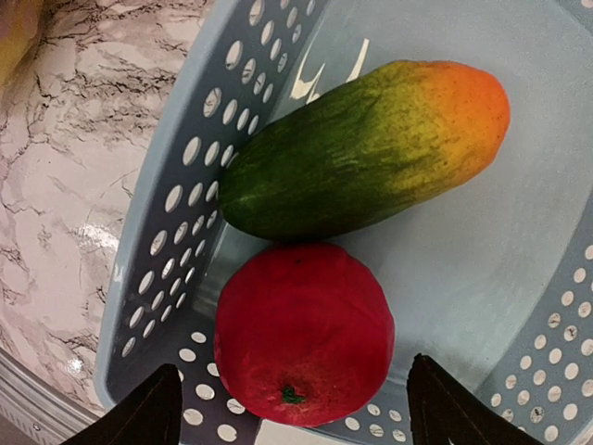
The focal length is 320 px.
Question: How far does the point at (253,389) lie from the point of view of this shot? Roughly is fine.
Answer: The point at (253,389) sits about 10 centimetres away.

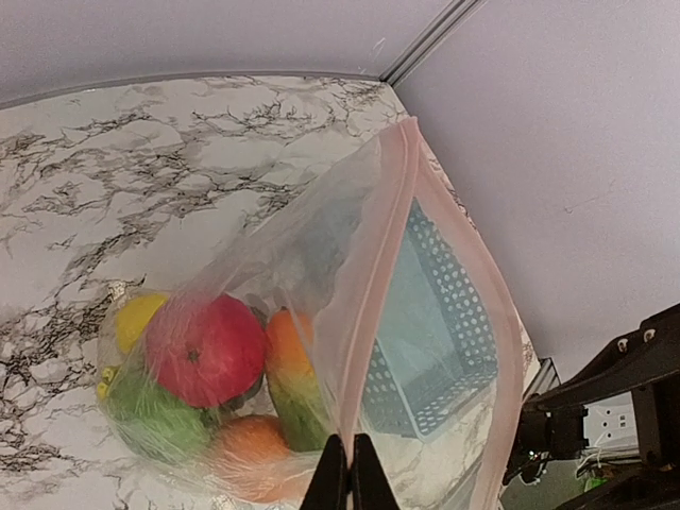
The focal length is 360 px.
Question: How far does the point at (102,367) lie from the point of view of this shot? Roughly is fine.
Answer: The point at (102,367) sits about 27 centimetres away.

